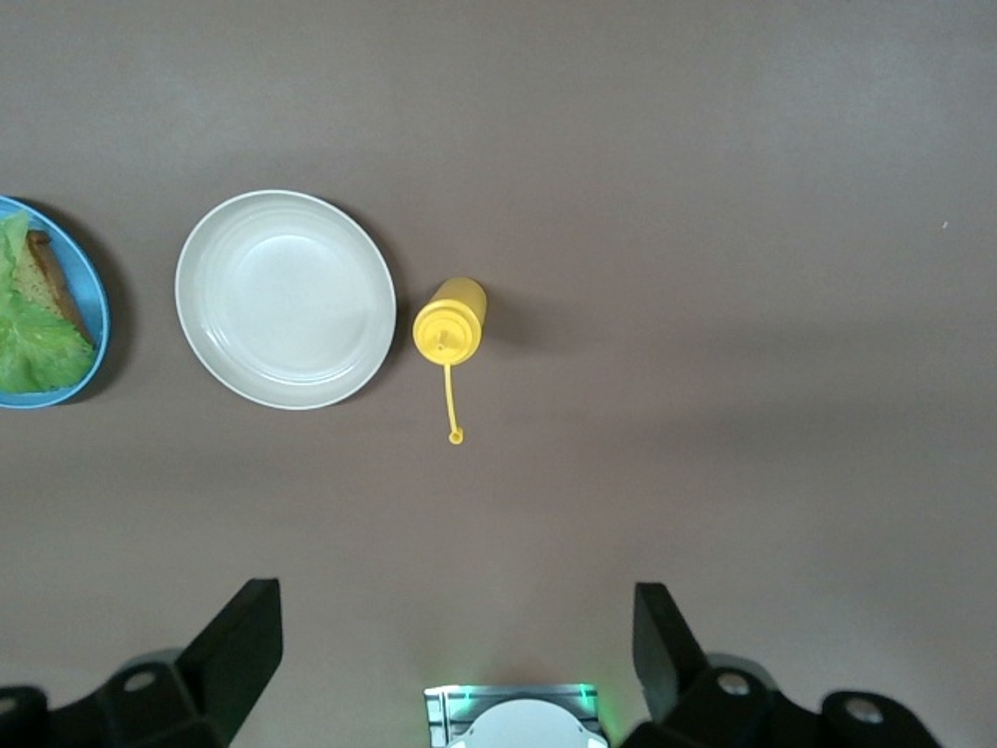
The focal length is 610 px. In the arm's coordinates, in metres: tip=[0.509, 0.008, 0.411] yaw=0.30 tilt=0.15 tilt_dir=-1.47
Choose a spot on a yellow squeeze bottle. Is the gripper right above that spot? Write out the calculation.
Yellow squeeze bottle: at (447, 326)
Going straight down, the gripper lands at: (499, 326)
Offset right in the image ≈ -0.031 m
Offset up in the image ≈ 0.027 m
Image right, in the arm's axes = (cos(yaw), sin(yaw)) = (cos(0.30), sin(0.30)) = (0.955, 0.296)
Image up, in the arm's axes = (-sin(yaw), cos(yaw)) = (-0.296, 0.955)
Move = offset right × image right + offset up × image up = -0.031 × (0.955, 0.296) + 0.027 × (-0.296, 0.955) = (-0.038, 0.017) m
New position = tip + move = (0.509, 0.008) + (-0.038, 0.017) = (0.471, 0.025) m
Distance to move = √((-0.038)² + 0.017²) = 0.042 m
Lined up (within 0.02 m)? 0.042 ≥ 0.02, so no
